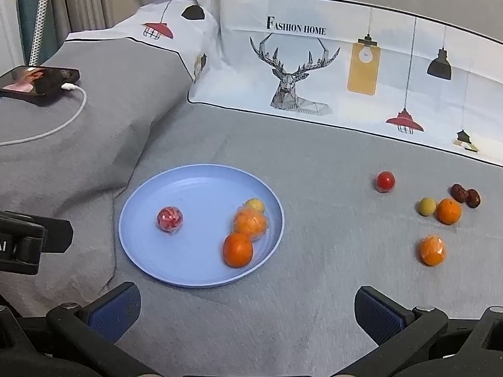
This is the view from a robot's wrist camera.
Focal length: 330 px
- Say which is nearer to the lens: the yellow fruit seen at [426, 206] or the wrapped orange.
- The wrapped orange.
- With the gripper opened to 0.1 metres, will the light blue plate fit between the fingers? Yes or no?
- No.
- checking depth order, the red tomato or the wrapped red fruit seen at [169, 219] nearer the camera?
- The wrapped red fruit.
